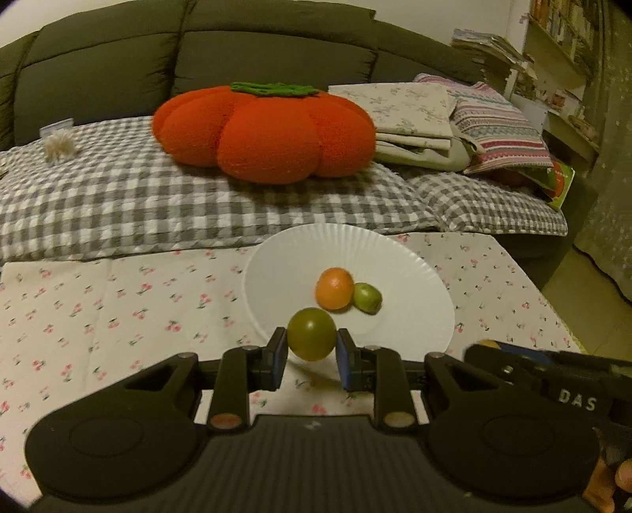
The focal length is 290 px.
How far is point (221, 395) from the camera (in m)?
0.072
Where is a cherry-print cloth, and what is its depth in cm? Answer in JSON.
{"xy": [79, 326], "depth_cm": 22.3}
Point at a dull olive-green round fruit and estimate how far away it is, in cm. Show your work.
Location: (312, 326)
Edge pixels: (311, 307), (311, 361)
Apparent span = 361 − 307 = 54 px
Physical span ≈ 2.8 cm
Depth = focal length × physical span ÷ apparent span = 290 × 2.8 ÷ 54 = 15.0 cm
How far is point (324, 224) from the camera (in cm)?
35.1
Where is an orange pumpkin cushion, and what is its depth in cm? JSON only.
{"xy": [271, 137], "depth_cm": 31.8}
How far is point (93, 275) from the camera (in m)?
0.274
